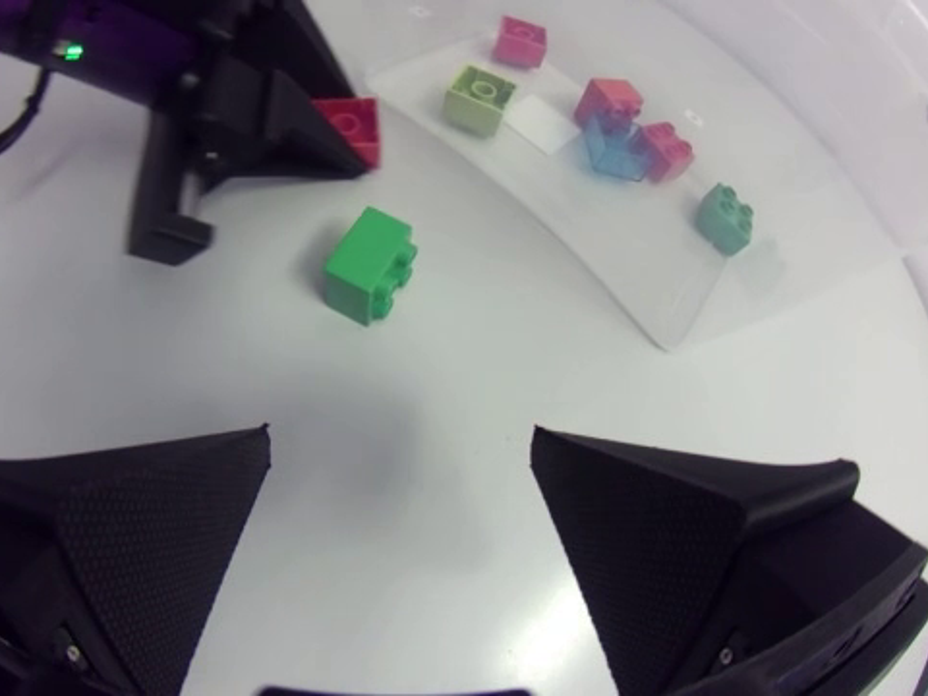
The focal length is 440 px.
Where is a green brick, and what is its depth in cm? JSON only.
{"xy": [370, 267], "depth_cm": 14.9}
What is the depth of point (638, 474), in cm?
6.1
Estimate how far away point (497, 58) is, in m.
0.256
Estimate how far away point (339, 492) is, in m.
0.149
